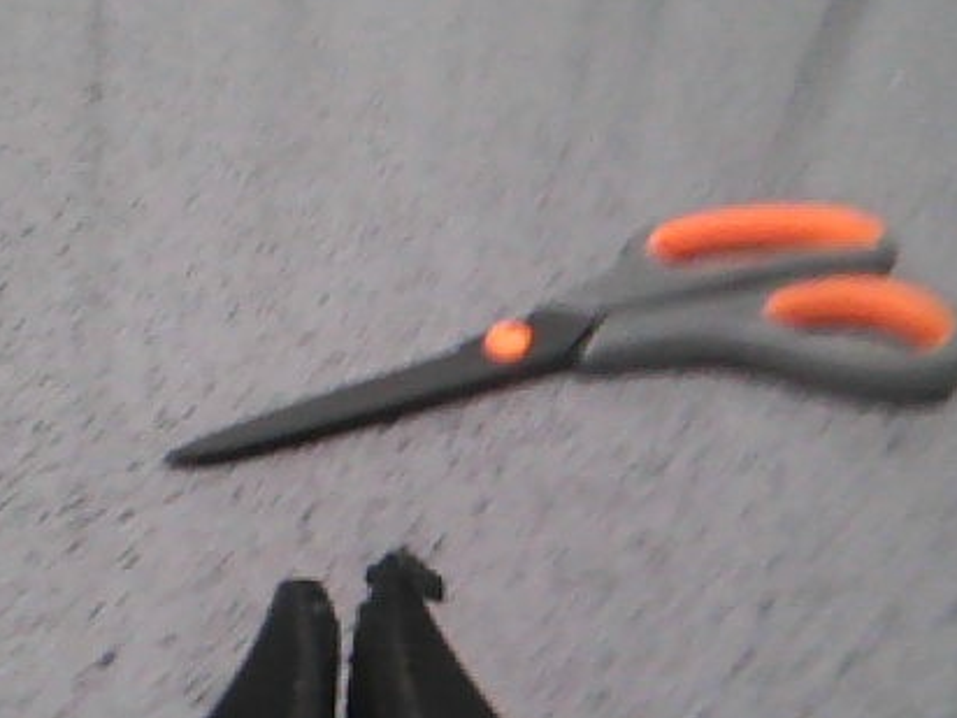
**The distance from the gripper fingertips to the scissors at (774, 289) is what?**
roughly 20.1 centimeters

